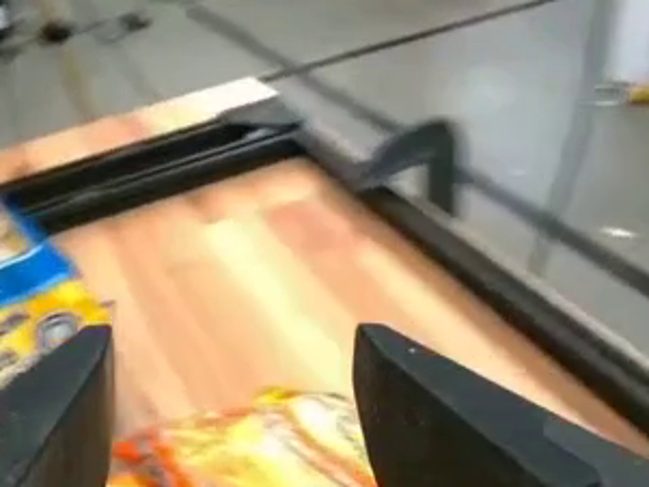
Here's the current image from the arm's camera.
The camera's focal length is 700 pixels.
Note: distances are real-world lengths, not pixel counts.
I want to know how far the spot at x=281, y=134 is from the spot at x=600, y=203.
1.59 metres

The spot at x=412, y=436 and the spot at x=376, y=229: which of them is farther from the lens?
the spot at x=376, y=229

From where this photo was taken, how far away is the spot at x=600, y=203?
2.00 metres

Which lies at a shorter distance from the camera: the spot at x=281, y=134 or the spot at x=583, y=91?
the spot at x=281, y=134

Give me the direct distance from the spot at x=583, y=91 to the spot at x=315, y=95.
0.90 metres

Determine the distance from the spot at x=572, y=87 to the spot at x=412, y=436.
2.71 metres

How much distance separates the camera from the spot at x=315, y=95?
2.65 metres

